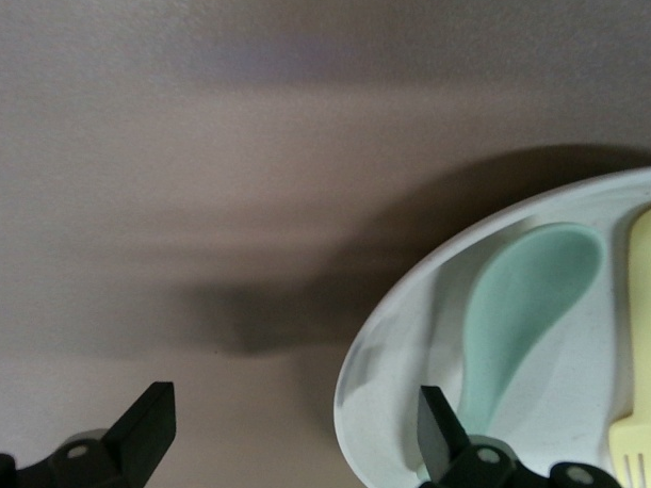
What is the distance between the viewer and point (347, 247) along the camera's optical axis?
0.147 meters

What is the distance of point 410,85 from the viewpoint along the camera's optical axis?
0.118 meters

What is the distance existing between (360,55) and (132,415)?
0.126m

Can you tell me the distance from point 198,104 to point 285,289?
0.234 ft

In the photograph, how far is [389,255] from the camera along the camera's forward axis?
149 millimetres

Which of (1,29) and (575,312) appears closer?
(1,29)

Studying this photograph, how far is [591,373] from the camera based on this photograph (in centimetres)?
17.4

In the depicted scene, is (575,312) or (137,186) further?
(575,312)

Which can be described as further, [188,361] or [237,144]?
[188,361]

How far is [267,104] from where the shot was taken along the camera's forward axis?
0.122m

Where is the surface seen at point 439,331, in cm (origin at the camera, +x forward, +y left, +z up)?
(16.4, -4.5, -3.5)

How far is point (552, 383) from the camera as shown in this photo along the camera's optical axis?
0.582 ft

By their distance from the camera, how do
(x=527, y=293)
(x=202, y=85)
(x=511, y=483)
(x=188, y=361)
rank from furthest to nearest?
(x=188, y=361), (x=527, y=293), (x=202, y=85), (x=511, y=483)

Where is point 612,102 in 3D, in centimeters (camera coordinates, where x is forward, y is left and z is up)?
(11.9, -8.3, 4.1)

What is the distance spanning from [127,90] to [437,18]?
8.9 centimetres

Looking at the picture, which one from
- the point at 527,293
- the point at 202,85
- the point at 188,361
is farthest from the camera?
the point at 188,361

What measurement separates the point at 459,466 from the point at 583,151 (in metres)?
0.100

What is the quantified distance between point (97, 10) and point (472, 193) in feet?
0.397

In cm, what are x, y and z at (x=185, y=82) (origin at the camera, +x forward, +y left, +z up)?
(11.9, 4.0, 4.6)

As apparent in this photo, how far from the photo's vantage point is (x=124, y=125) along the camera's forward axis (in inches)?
4.94

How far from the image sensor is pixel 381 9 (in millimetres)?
109

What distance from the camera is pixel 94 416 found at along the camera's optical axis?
0.651 feet

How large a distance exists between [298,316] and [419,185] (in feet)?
0.228
